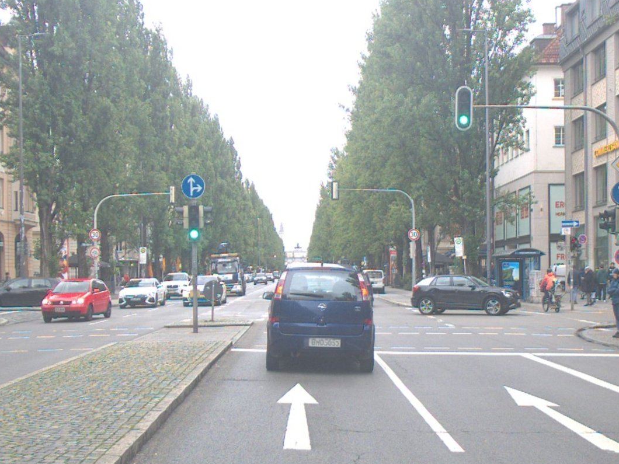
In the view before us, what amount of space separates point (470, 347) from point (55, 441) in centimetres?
1283

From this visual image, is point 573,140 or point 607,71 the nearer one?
point 607,71

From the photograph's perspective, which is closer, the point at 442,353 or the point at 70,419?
the point at 70,419

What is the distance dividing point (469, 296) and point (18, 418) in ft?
93.0

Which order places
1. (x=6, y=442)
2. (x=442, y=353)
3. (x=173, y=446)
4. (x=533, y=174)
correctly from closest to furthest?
(x=6, y=442) → (x=173, y=446) → (x=442, y=353) → (x=533, y=174)

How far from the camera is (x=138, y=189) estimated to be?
259ft

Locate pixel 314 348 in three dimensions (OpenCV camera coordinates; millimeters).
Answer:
(76, 1616, 13660)

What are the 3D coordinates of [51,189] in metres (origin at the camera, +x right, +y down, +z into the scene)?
(-16.11, -2.50, 59.25)

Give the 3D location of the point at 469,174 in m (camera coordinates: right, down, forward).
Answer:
(9.65, -3.32, 57.10)

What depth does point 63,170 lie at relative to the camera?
198ft

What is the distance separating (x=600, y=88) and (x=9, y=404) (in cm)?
5074

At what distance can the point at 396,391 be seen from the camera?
1216 centimetres

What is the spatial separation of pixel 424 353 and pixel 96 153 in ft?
159

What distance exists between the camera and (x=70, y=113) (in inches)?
2421

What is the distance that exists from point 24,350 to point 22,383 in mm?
7661

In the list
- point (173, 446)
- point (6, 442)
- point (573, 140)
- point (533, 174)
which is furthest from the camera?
point (533, 174)

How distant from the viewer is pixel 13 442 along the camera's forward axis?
7649 millimetres

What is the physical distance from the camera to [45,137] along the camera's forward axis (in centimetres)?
5788

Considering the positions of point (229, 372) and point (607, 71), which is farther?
point (607, 71)

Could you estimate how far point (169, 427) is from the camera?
921cm

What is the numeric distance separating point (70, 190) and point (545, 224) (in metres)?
34.6

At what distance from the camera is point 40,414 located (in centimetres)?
918

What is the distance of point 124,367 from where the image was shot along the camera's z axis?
13.8 metres
